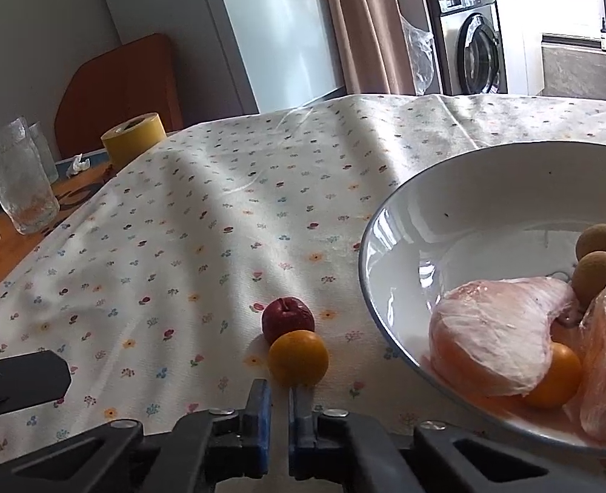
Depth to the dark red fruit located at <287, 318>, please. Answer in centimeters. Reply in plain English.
That's 20.0 centimetres.
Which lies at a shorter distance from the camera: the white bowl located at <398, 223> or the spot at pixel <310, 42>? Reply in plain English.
The closer one is the white bowl located at <398, 223>.
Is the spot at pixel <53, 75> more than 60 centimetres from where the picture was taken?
yes
